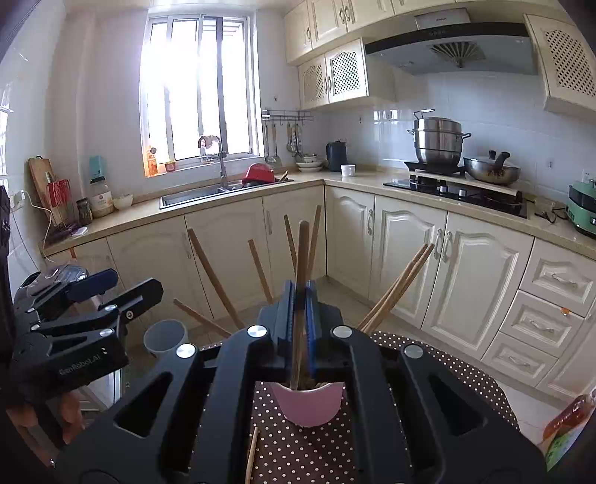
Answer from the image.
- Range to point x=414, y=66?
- roughly 102.9 centimeters
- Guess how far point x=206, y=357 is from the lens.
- roughly 6.9 centimeters
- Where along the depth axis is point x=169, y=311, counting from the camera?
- roughly 107.8 centimeters
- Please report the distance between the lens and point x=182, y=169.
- roughly 145.1 centimeters
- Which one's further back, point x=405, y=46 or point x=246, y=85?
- point x=246, y=85
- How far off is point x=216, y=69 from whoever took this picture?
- roughly 143.1 centimeters
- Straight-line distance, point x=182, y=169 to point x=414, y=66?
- roughly 171.7 centimeters
